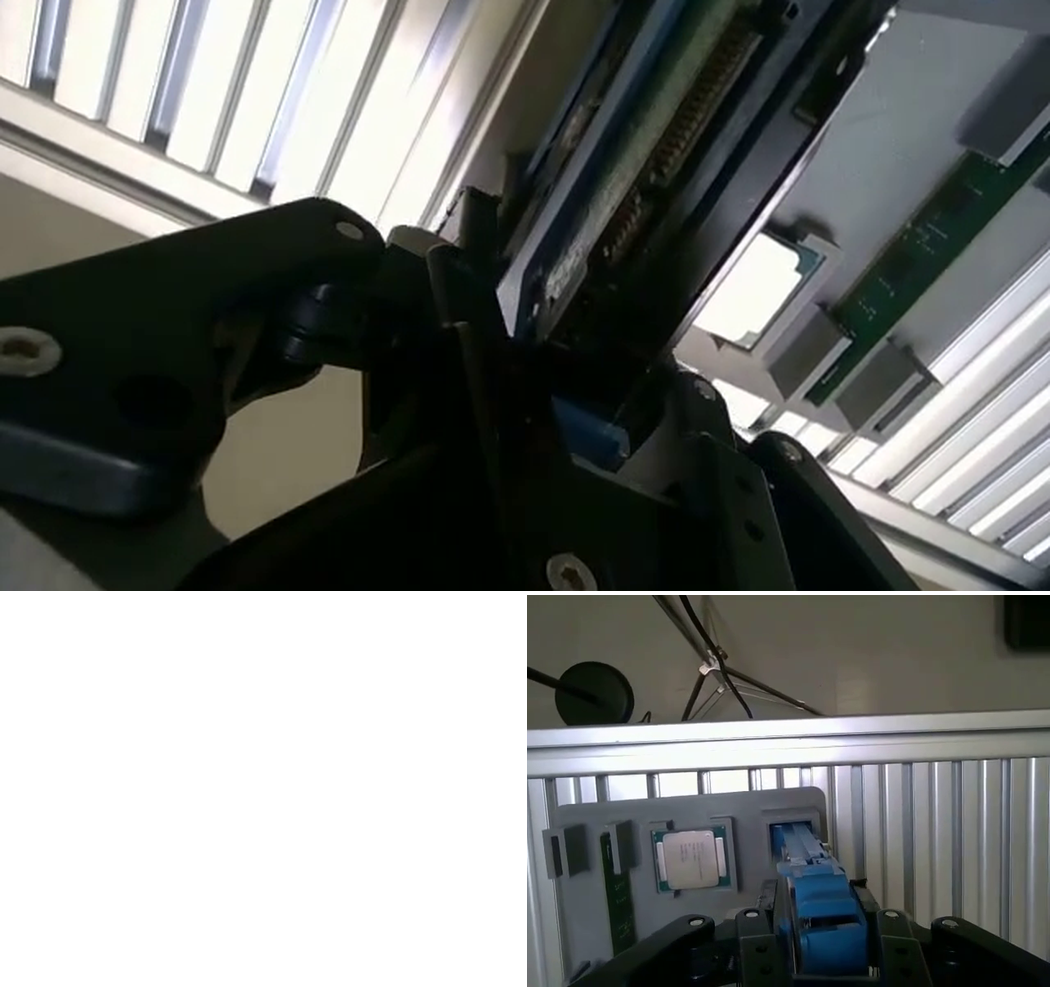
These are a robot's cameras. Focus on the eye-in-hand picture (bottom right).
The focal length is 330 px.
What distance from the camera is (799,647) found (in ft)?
3.48

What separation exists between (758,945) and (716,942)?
21mm

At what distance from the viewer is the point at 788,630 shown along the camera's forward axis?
1060mm

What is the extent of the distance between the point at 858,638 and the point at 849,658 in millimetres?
74

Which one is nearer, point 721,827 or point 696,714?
point 721,827

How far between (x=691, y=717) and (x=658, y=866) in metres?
0.85

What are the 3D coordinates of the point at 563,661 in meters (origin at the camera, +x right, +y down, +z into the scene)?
(-0.736, -0.439, 1.048)

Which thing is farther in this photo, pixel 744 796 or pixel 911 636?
pixel 911 636

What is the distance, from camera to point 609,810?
0.801 feet

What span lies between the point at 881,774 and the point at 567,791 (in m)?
0.25

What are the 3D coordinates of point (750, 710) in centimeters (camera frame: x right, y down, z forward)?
(-11.8, -27.5, 103.8)

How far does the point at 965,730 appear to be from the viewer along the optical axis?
265 mm

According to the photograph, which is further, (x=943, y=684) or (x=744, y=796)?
(x=943, y=684)

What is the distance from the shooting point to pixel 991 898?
0.867ft

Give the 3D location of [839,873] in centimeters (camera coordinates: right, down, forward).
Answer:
(2.2, 3.3, 13.5)

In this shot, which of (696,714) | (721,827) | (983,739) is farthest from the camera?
(696,714)

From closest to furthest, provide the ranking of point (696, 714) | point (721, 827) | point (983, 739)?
point (721, 827), point (983, 739), point (696, 714)

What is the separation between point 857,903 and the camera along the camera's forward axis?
0.403 ft

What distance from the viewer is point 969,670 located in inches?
42.34

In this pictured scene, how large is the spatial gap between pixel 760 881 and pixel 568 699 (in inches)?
42.68

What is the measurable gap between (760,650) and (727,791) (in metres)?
0.94

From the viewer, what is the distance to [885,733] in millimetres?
261

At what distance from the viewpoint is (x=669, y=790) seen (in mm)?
255
